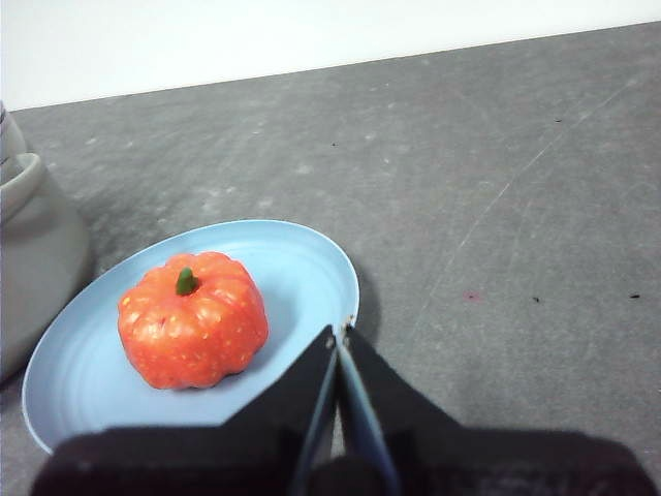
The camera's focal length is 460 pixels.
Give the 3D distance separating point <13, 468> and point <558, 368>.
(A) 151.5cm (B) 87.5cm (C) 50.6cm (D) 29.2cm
(D) 29.2cm
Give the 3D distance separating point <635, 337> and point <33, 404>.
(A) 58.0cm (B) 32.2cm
(B) 32.2cm
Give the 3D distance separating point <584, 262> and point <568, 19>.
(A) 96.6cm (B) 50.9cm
(B) 50.9cm
